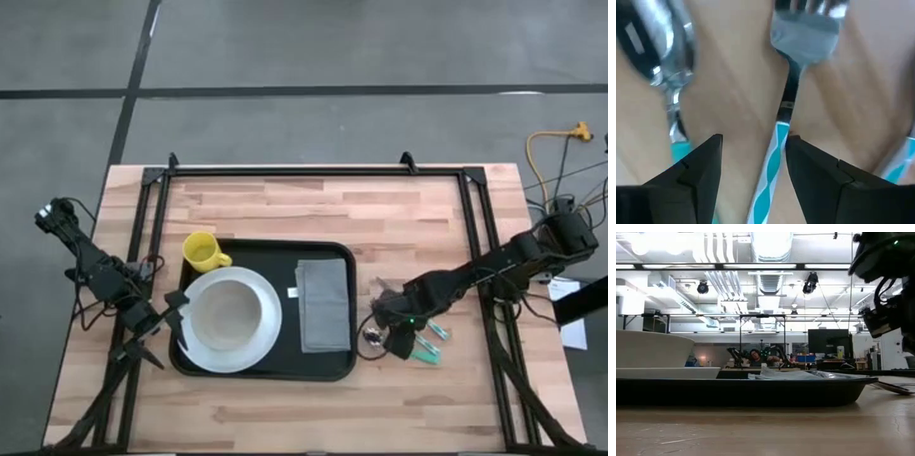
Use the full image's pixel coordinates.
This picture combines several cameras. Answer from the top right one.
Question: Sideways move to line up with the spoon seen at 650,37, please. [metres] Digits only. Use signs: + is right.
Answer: -0.049

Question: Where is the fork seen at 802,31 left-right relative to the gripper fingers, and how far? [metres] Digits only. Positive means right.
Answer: 0.016

